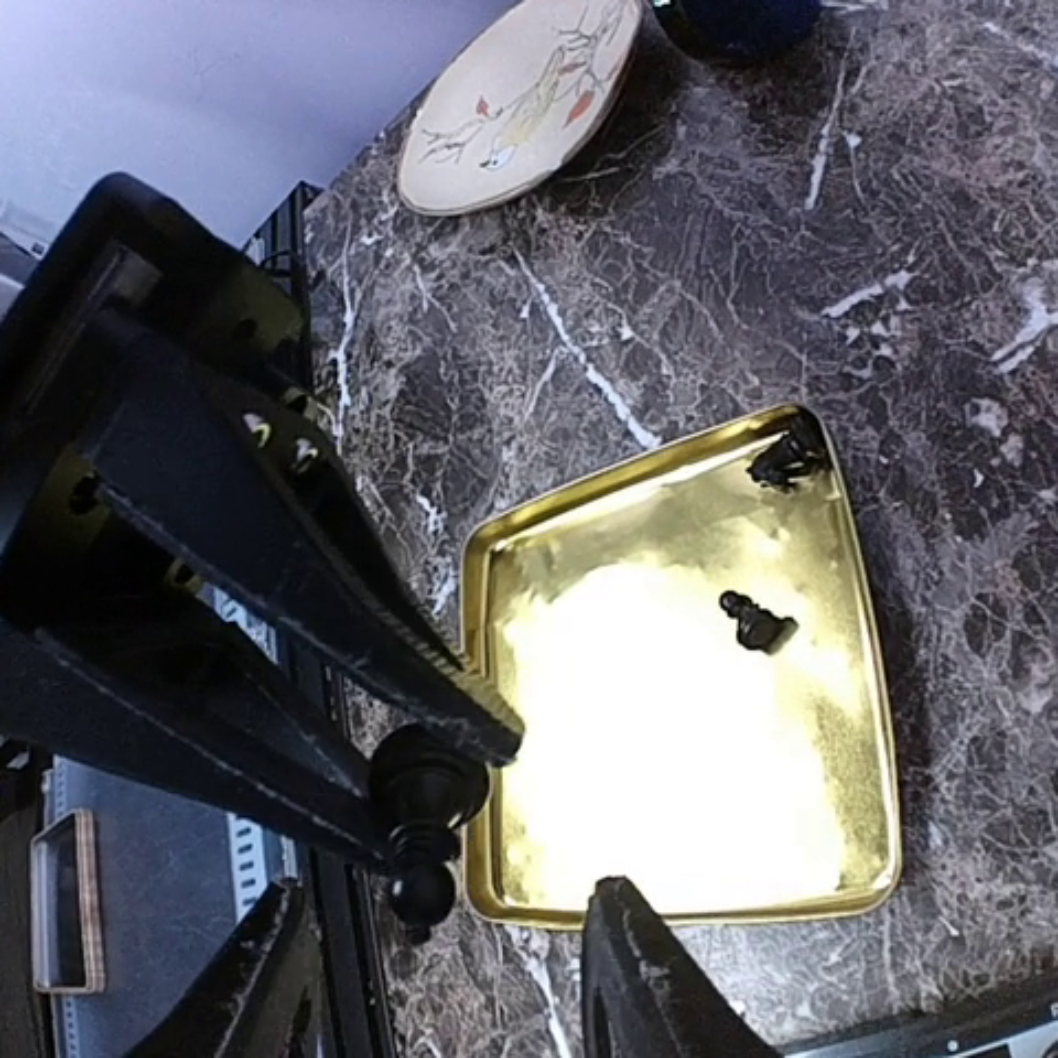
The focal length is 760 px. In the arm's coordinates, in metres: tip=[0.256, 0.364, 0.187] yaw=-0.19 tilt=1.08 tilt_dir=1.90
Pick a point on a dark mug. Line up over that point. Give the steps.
Dark mug: at (735, 31)
Where the gripper would land: (449, 914)
Error right in the image ≈ 0.060 m
Error up in the image ≈ 0.345 m
Image right, in the arm's axes = (cos(yaw), sin(yaw)) = (cos(-0.19), sin(-0.19)) = (0.982, -0.189)
Image up, in the arm's axes = (-sin(yaw), cos(yaw)) = (0.189, 0.982)
Move = error right × image right + error up × image up = 0.060 × (0.982, -0.189) + 0.345 × (0.189, 0.982) = (0.124, 0.327) m
Goal = tip + move = (0.256, 0.364) + (0.124, 0.327) = (0.380, 0.691) m
Distance to move = √(0.124² + 0.327²) = 0.350 m
Lined up already (within 0.02 m)? 0.350 ≥ 0.02, so no
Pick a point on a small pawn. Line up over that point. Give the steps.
Small pawn: at (763, 629)
Where the gripper would land: (449, 914)
Error right in the image ≈ -0.009 m (as if seen from straight overhead; perspective puts the point's pixel right of the landing spot)
Error up in the image ≈ 0.078 m
Image right, in the arm's axes = (cos(yaw), sin(yaw)) = (cos(-0.19), sin(-0.19)) = (0.982, -0.189)
Image up, in the arm's axes = (-sin(yaw), cos(yaw)) = (0.189, 0.982)
Move = error right × image right + error up × image up = -0.009 × (0.982, -0.189) + 0.078 × (0.189, 0.982) = (0.006, 0.078) m
Goal = tip + move = (0.256, 0.364) + (0.006, 0.078) = (0.262, 0.442) m
Distance to move = √(0.006² + 0.078²) = 0.078 m
Lined up already (within 0.02 m)? 0.078 ≥ 0.02, so no
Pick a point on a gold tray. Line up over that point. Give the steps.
Gold tray: at (695, 765)
Where the gripper would land: (449, 914)
Error right in the image ≈ -0.042 m (as if seen from straight overhead; perspective puts the point's pixel right of the landing spot)
Error up in the image ≈ 0.036 m
Image right, in the arm's axes = (cos(yaw), sin(yaw)) = (cos(-0.19), sin(-0.19)) = (0.982, -0.189)
Image up, in the arm's axes = (-sin(yaw), cos(yaw)) = (0.189, 0.982)
Move = error right × image right + error up × image up = -0.042 × (0.982, -0.189) + 0.036 × (0.189, 0.982) = (-0.034, 0.043) m
Goal = tip + move = (0.256, 0.364) + (-0.034, 0.043) = (0.222, 0.407) m
Distance to move = √((-0.034)² + 0.043²) = 0.055 m
Lined up already (within 0.02 m)? 0.055 ≥ 0.02, so no
